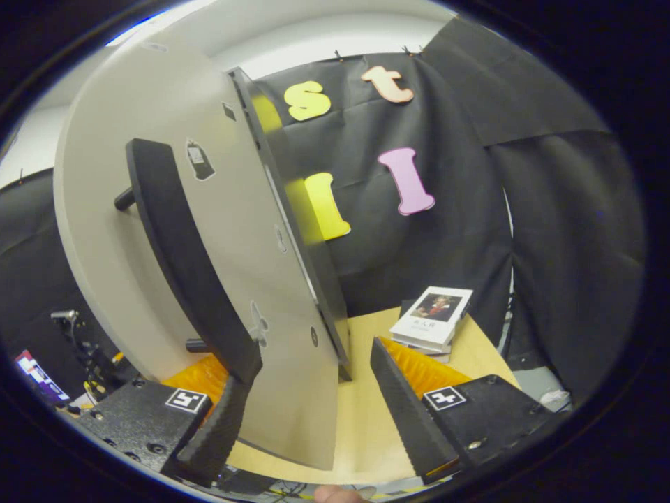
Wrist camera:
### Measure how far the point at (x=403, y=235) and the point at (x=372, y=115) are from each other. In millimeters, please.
541mm.

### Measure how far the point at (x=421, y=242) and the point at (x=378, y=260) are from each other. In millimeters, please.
168mm.

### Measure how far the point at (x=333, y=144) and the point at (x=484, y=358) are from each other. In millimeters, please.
881mm.

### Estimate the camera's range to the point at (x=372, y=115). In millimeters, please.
707mm.

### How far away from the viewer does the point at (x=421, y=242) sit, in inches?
29.0in.

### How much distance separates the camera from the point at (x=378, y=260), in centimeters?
76.9cm.

